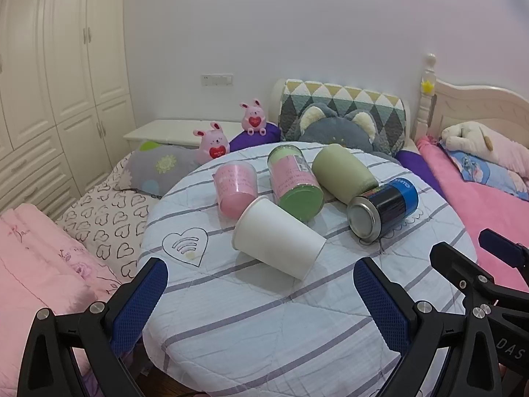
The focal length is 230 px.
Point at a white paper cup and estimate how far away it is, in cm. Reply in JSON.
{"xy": [267, 233], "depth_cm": 22.5}
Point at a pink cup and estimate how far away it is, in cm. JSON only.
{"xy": [236, 179], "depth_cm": 31.3}
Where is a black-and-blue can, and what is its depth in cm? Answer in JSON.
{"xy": [374, 212], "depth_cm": 25.3}
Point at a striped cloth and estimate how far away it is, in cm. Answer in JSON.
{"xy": [281, 350], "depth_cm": 17.0}
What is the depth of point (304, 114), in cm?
101.3
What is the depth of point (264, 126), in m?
1.019
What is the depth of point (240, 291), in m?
0.225
